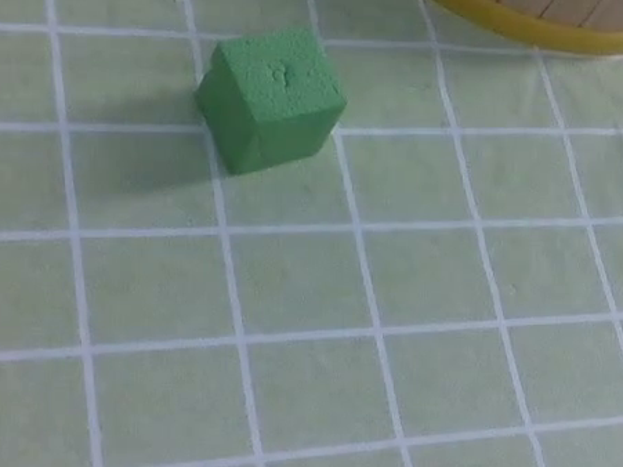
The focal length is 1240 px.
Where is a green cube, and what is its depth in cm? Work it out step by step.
Position in the image: (268, 90)
Edge pixels: (203, 116), (337, 80)
Size in pixels = sqrt((337 - 203)^2 + (116 - 80)^2) = 139 px
Physical size: about 4.7 cm
Distance from the camera = focal length * physical size / size in pixels = 1240 * 4.7 / 139 = 41.9 cm
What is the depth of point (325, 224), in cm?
43.3
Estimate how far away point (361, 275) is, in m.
0.428
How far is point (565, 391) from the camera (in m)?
0.437
